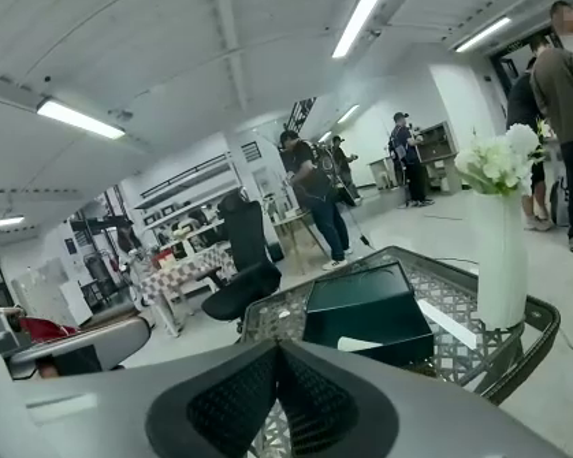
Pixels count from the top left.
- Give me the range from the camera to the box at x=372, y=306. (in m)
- It's roughly 0.401 m from the lens.
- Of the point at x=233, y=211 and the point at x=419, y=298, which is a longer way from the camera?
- It would be the point at x=233, y=211.
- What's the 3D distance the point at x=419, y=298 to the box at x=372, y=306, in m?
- Roughly 0.149 m in a straight line.
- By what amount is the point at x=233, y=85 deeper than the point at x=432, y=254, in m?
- Depth difference is 1.039 m.
